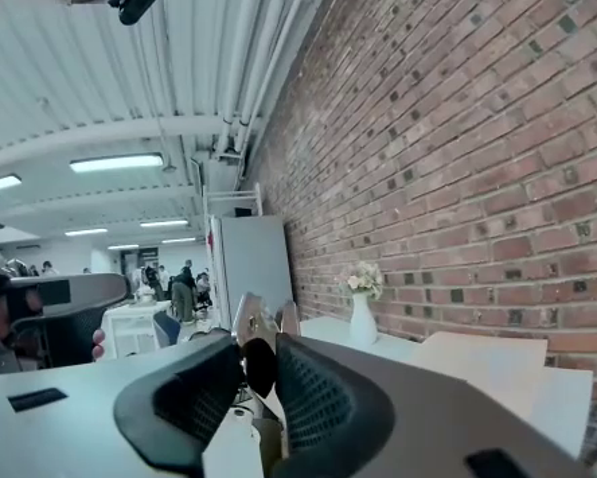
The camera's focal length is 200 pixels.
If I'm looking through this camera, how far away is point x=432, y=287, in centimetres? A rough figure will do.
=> That's 66 cm.
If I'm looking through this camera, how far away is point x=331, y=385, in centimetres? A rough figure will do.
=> That's 7 cm.
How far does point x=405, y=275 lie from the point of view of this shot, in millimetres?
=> Its depth is about 766 mm.
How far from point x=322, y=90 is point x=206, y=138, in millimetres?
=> 2067 mm or so.
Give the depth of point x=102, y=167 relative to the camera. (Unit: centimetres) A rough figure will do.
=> Around 172 cm.
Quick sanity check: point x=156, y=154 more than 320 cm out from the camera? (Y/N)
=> N
